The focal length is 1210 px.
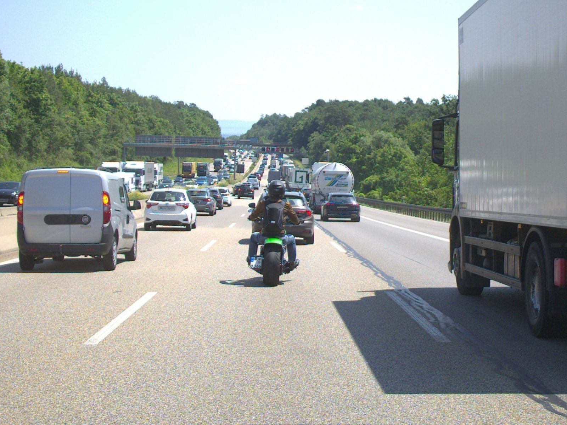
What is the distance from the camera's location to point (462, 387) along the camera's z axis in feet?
31.1

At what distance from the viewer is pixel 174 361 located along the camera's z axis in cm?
1083

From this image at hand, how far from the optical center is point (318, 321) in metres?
14.2

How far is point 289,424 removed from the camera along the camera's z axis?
7992 mm

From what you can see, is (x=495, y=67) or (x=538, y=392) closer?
(x=538, y=392)

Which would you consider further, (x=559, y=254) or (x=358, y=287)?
(x=358, y=287)

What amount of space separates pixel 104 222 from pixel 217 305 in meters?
6.14

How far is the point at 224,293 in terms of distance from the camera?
17873 millimetres

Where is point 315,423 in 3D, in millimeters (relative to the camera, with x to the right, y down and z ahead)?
(214, 1381, 7989)

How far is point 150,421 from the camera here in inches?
315

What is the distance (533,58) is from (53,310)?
6.71 m

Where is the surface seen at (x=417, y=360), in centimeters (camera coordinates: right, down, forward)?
(122, 133, 1102)

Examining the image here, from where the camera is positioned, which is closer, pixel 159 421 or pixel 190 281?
pixel 159 421

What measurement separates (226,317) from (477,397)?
577 cm

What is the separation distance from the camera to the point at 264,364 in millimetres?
10794

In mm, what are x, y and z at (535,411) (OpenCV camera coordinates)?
(1761, 1383, 8472)

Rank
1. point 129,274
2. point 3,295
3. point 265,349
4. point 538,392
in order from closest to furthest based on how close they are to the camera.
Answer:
point 538,392 < point 265,349 < point 3,295 < point 129,274

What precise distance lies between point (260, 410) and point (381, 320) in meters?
6.04

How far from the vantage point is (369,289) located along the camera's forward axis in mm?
18853

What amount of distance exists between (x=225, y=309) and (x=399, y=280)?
19.0 feet

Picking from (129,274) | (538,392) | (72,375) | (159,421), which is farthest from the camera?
(129,274)

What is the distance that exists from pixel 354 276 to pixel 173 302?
5.96 metres

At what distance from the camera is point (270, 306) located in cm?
1596
